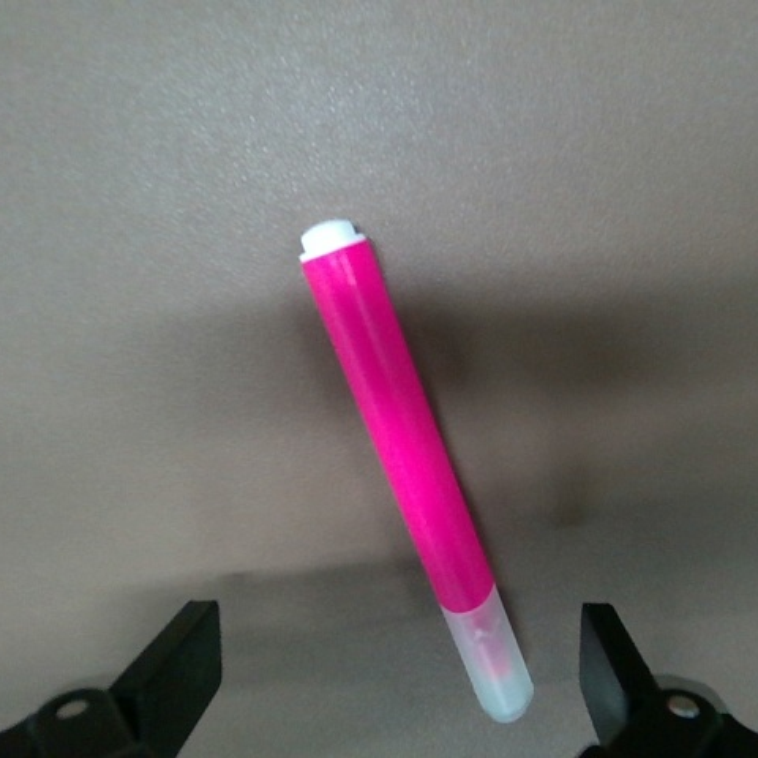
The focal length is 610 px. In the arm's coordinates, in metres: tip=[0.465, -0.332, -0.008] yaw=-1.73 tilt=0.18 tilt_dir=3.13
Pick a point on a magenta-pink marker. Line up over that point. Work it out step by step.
Magenta-pink marker: at (409, 474)
Spot straight below the gripper: (402, 617)
Error right in the picture ≈ 0.004 m
Error up in the picture ≈ 0.045 m
Picture right, in the arm's axes = (cos(yaw), sin(yaw)) = (cos(-1.73), sin(-1.73)) = (-0.159, -0.987)
Picture up, in the arm's axes = (-sin(yaw), cos(yaw)) = (0.987, -0.159)
Move = error right × picture right + error up × picture up = 0.004 × (-0.159, -0.987) + 0.045 × (0.987, -0.159) = (0.044, -0.011) m
Goal = tip + move = (0.465, -0.332) + (0.044, -0.011) = (0.509, -0.343) m
Length of the move = √(0.044² + (-0.011)²) = 0.045 m
Lined up before moving (within 0.02 m)? 0.045 ≥ 0.02, so no
